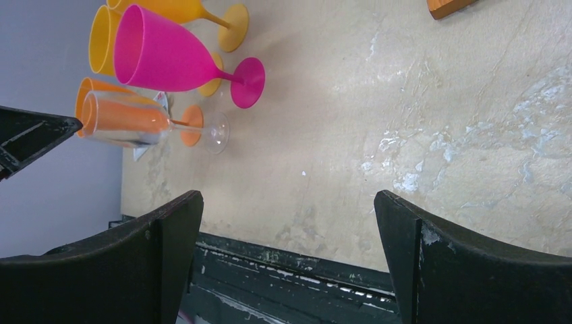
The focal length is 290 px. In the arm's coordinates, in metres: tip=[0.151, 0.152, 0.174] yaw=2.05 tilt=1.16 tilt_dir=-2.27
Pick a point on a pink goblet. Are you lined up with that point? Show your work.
Pink goblet: at (163, 62)
Going straight down, the gripper lands at: (406, 197)
Gap right in the picture ~ -0.187 m
Gap up in the picture ~ 0.140 m
Picture right, in the arm's axes = (cos(yaw), sin(yaw)) = (cos(2.05), sin(2.05)) = (-0.461, 0.887)
Picture up, in the arm's axes = (-sin(yaw), cos(yaw)) = (-0.887, -0.461)
Move = gap right * picture right + gap up * picture up = -0.187 * (-0.461, 0.887) + 0.140 * (-0.887, -0.461) = (-0.038, -0.230) m
New position = tip + move = (0.151, 0.152) + (-0.038, -0.230) = (0.113, -0.078) m
Length of the move = sqrt((-0.038)**2 + (-0.230)**2) = 0.233 m
Lined up (within 0.02 m)? 0.233 >= 0.02, so no
